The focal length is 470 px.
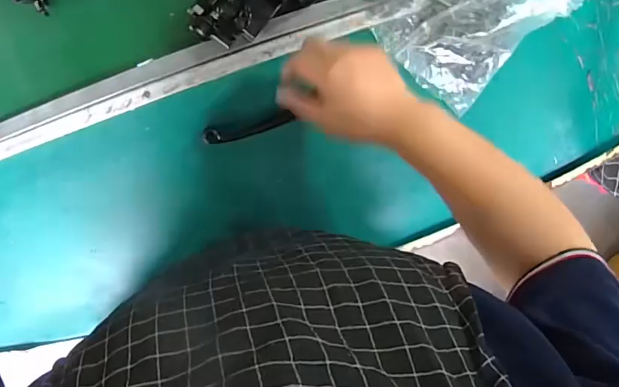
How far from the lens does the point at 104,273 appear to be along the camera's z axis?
523 millimetres

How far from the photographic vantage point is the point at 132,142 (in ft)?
1.53

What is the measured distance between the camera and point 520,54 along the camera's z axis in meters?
0.51

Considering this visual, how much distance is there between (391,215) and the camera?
1.792 ft

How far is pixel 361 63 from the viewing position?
1.211ft

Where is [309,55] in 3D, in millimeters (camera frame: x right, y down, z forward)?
(2, -115, 379)

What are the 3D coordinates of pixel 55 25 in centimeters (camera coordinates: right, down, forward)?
(-25.5, -17.1, 40.0)

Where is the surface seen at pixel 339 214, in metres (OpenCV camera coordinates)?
(0.034, 0.025, 0.536)

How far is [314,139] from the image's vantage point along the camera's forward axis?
50.2cm

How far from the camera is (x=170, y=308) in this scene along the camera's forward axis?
9.11 inches

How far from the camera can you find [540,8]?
0.41m

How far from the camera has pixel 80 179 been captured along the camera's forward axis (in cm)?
47.1
